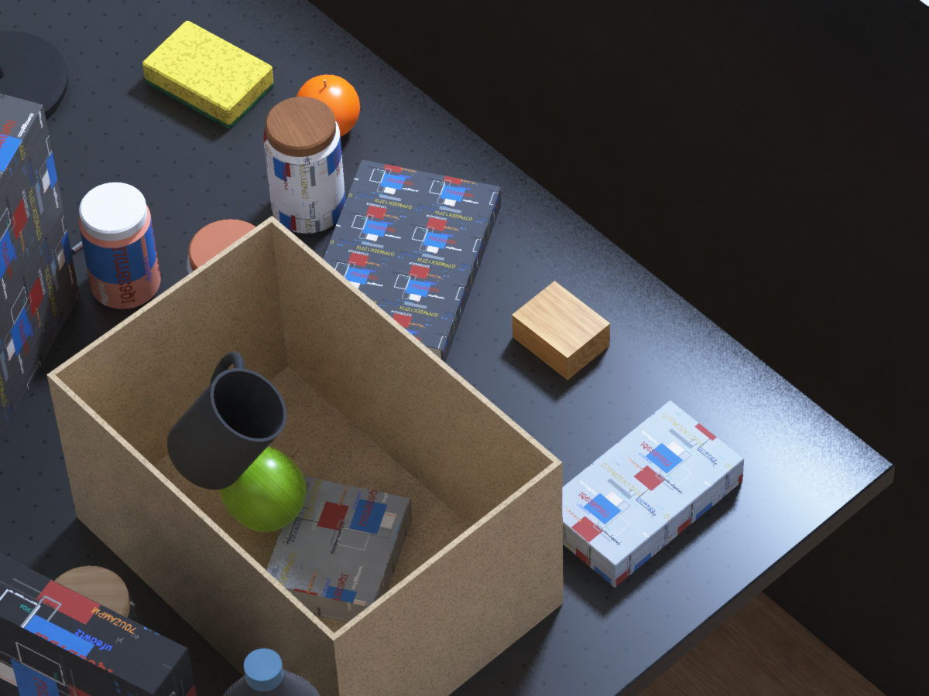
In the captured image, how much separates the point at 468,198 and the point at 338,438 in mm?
299

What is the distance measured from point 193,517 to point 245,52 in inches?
28.30

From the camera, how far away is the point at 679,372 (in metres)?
3.16

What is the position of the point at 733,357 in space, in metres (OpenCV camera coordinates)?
(0.257, 0.009, 3.172)

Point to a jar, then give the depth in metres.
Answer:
(118, 246), 3.146 metres

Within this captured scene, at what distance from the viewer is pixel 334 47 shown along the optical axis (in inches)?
135.05

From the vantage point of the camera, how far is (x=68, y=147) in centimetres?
335.7

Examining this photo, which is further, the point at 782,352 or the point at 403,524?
the point at 782,352

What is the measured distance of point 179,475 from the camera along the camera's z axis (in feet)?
10.18

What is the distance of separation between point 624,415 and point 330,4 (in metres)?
0.96

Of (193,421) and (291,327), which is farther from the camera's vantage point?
(291,327)

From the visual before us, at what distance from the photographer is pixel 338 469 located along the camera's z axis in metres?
3.10

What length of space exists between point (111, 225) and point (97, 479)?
0.950ft

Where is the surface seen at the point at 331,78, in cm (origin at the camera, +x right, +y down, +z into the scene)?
(-13.3, -27.0, 332.6)

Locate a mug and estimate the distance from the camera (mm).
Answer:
[227,426], 2878 mm

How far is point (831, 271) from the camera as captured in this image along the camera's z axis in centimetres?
338.8

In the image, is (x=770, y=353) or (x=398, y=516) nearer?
(x=398, y=516)

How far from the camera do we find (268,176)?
324.6 cm

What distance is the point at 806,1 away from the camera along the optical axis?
3.14 m
